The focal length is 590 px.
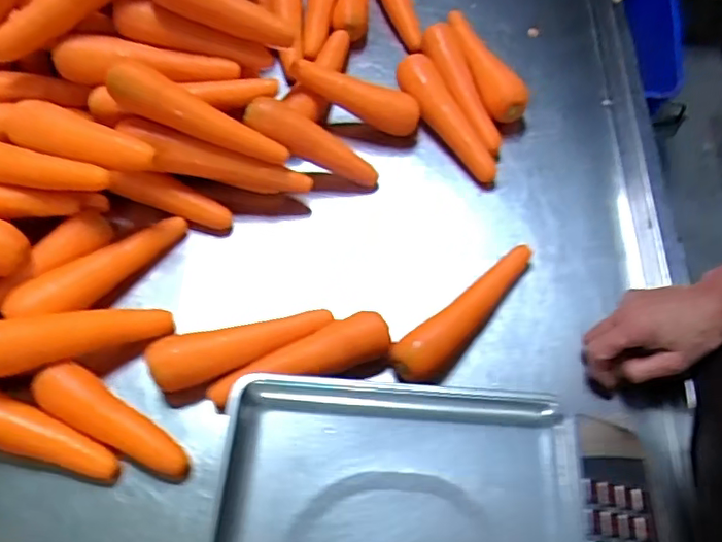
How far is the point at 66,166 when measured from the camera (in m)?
0.540

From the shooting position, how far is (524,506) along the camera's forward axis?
1.319ft

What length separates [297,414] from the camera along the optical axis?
1.378 feet

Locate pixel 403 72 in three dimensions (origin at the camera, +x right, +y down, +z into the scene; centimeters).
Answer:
(5.0, -23.1, 68.3)

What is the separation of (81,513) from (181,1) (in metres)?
0.475

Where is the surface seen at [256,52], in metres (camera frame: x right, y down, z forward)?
(-0.108, -0.228, 0.618)

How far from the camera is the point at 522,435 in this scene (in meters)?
0.420

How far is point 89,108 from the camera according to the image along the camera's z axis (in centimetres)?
60.7

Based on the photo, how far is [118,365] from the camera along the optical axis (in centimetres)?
53.8

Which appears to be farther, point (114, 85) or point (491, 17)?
point (491, 17)

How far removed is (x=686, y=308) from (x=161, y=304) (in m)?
0.489

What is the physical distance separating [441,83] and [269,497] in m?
0.481

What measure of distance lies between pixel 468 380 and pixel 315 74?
0.365 meters

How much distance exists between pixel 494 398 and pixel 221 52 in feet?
1.452

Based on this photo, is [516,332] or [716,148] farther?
[716,148]

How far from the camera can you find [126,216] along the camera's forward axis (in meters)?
0.635

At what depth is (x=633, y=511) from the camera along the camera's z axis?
0.444 meters

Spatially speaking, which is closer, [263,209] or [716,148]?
[263,209]

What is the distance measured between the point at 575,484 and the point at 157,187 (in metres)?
0.468

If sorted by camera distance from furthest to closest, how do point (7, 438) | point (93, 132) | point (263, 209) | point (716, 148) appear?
point (716, 148)
point (263, 209)
point (93, 132)
point (7, 438)

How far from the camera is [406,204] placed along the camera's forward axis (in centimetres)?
66.3

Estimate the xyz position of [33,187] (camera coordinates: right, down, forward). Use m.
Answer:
(-0.300, -0.077, 0.553)

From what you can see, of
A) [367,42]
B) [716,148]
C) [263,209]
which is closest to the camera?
[263,209]
